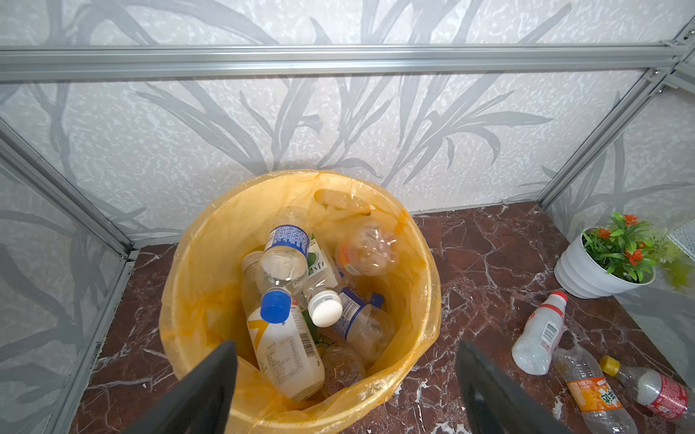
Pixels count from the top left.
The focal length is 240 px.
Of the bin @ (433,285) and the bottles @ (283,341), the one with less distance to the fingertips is the bin.
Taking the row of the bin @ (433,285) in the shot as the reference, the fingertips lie below it.
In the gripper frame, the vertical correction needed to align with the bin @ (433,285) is 3.1 inches down.
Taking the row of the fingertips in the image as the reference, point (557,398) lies below it.
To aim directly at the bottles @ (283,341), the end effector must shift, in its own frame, down.
